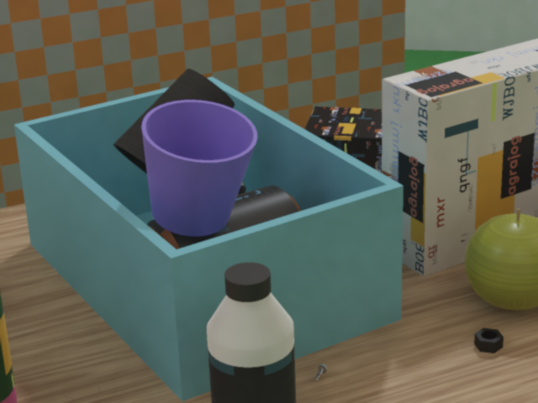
The cup near [190, 182] appears at a camera distance of 910 millimeters.
Along the camera's viewing axis, the nut near [488, 340] is 935 millimeters out.
The camera is separated from the spot at pixel [281, 313] by 801 millimeters.
In this image, the depth of the bottle near [250, 342] is roughly 786 millimeters.
